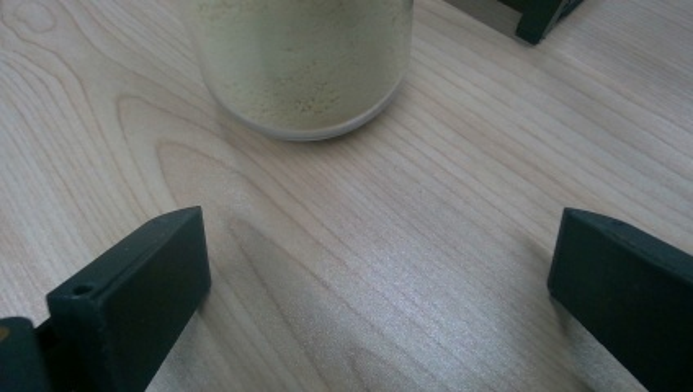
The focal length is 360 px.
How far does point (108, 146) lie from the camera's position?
0.121 metres

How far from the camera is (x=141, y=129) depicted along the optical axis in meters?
0.124

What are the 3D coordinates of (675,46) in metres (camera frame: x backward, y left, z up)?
(-0.141, -0.131, 0.059)

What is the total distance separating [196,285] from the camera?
0.079m

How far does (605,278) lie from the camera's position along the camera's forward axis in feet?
0.232

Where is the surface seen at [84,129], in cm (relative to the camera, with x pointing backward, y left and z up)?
(-12.4, 9.2, 2.3)

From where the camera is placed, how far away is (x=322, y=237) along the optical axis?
4.17 inches

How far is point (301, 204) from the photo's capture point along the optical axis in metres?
0.111

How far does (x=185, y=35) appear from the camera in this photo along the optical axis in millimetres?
146

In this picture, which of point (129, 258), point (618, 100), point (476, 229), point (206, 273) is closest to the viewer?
point (129, 258)

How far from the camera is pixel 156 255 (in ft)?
0.207

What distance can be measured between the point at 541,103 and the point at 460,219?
0.190 ft

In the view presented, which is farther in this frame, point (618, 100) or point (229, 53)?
point (618, 100)

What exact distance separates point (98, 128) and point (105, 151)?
11 millimetres

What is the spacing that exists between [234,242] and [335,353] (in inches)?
1.69

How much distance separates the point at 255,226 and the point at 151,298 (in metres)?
0.047

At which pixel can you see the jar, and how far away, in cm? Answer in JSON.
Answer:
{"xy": [303, 66], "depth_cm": 9.1}

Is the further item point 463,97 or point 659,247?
point 463,97
